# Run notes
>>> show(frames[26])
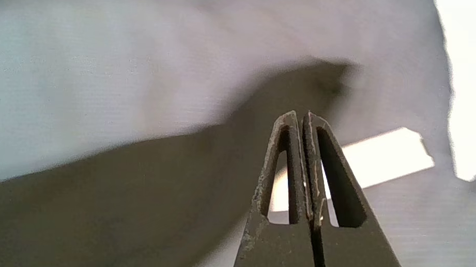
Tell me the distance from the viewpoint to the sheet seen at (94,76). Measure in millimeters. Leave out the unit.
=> 531
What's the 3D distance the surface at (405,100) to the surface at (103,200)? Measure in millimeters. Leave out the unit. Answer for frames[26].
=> 413
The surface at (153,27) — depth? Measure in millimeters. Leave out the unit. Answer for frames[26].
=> 573
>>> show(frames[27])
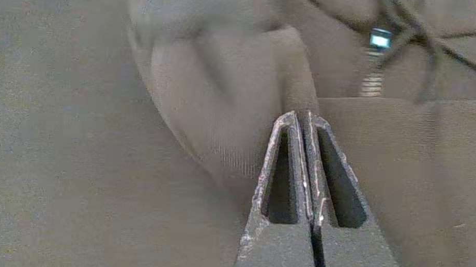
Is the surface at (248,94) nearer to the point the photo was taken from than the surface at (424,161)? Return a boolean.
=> true
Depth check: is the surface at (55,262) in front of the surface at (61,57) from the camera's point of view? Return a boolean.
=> true
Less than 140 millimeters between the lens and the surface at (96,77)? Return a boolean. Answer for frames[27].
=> false
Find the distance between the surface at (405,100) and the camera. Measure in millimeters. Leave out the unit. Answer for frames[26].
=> 440
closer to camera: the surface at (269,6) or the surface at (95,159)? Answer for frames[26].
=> surface at (95,159)
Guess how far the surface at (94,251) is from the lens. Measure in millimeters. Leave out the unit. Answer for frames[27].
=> 184
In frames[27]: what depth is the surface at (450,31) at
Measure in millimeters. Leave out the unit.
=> 202
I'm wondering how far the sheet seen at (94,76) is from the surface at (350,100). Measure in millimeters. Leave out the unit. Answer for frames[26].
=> 387
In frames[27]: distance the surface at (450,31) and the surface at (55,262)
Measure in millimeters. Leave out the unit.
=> 271
